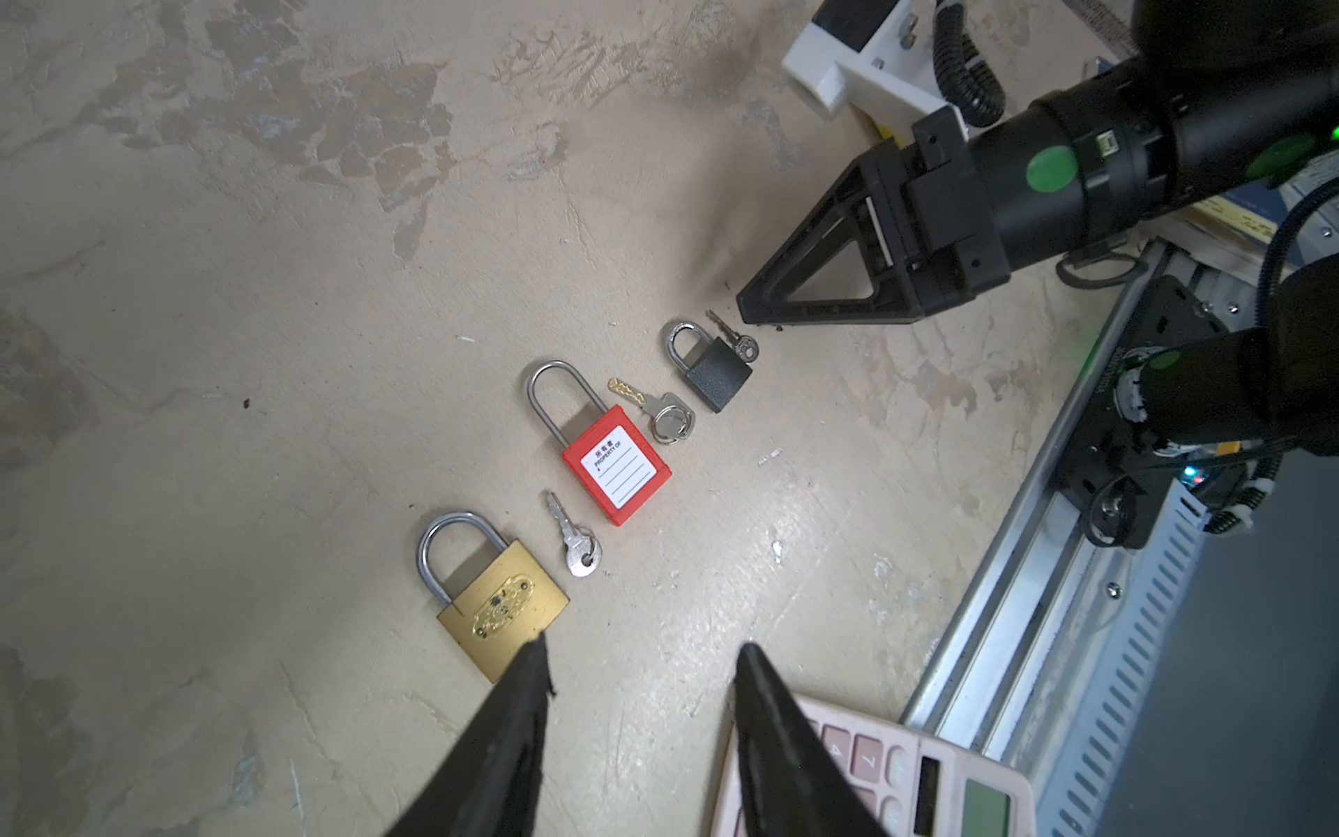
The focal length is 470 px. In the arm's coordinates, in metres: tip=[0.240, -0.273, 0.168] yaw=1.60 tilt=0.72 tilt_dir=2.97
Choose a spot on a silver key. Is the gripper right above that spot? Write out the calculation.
Silver key: at (583, 547)
Where the gripper would land: (586, 584)
Offset right in the picture ≈ -0.003 m
Offset up in the picture ≈ 0.017 m
Picture right, in the arm's axes = (cos(yaw), sin(yaw)) = (cos(1.60), sin(1.60)) = (-0.029, 1.000)
Picture up, in the arm's axes = (-sin(yaw), cos(yaw)) = (-1.000, -0.029)
Move = offset right · picture right + offset up · picture up = -0.003 · (-0.029, 1.000) + 0.017 · (-1.000, -0.029) = (-0.017, -0.003) m
Goal = tip + move = (0.240, -0.273) + (-0.017, -0.003) = (0.223, -0.276) m
Distance to move = √((-0.017)² + (-0.003)²) = 0.017 m
Lined up (within 0.02 m)? 0.017 < 0.02, so yes
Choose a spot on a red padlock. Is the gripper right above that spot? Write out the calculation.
Red padlock: at (616, 463)
Where the gripper would land: (586, 584)
Offset right in the picture ≈ 0.013 m
Offset up in the picture ≈ 0.057 m
Picture right, in the arm's axes = (cos(yaw), sin(yaw)) = (cos(1.60), sin(1.60)) = (-0.029, 1.000)
Picture up, in the arm's axes = (-sin(yaw), cos(yaw)) = (-1.000, -0.029)
Move = offset right · picture right + offset up · picture up = 0.013 · (-0.029, 1.000) + 0.057 · (-1.000, -0.029) = (-0.057, 0.011) m
Goal = tip + move = (0.240, -0.273) + (-0.057, 0.011) = (0.183, -0.262) m
Distance to move = √((-0.057)² + 0.011²) = 0.058 m
Lined up (within 0.02 m)? 0.058 ≥ 0.02, so no
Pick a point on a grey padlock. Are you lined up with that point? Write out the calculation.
Grey padlock: at (718, 373)
Where the gripper would land: (586, 584)
Offset right in the picture ≈ 0.071 m
Offset up in the picture ≈ 0.105 m
Picture right, in the arm's axes = (cos(yaw), sin(yaw)) = (cos(1.60), sin(1.60)) = (-0.029, 1.000)
Picture up, in the arm's axes = (-sin(yaw), cos(yaw)) = (-1.000, -0.029)
Move = offset right · picture right + offset up · picture up = 0.071 · (-0.029, 1.000) + 0.105 · (-1.000, -0.029) = (-0.107, 0.068) m
Goal = tip + move = (0.240, -0.273) + (-0.107, 0.068) = (0.133, -0.205) m
Distance to move = √((-0.107)² + 0.068²) = 0.127 m
Lined up (within 0.02 m)? 0.127 ≥ 0.02, so no
